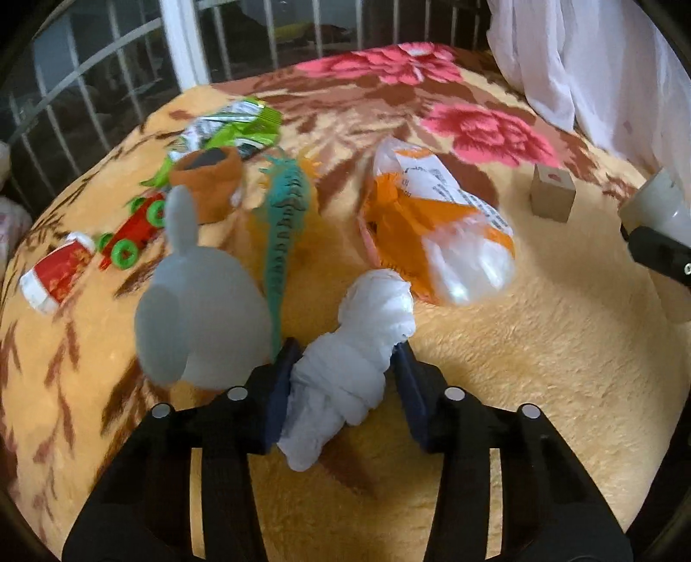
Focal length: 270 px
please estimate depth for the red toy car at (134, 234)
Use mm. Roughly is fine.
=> 137 mm
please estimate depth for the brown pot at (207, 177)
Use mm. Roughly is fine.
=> 132 mm
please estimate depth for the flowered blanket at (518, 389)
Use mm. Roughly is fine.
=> 95 mm
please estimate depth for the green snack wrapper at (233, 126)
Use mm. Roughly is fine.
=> 177 mm
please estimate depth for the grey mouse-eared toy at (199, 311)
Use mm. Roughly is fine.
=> 75 mm
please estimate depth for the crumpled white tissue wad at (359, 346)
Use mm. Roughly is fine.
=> 93 mm
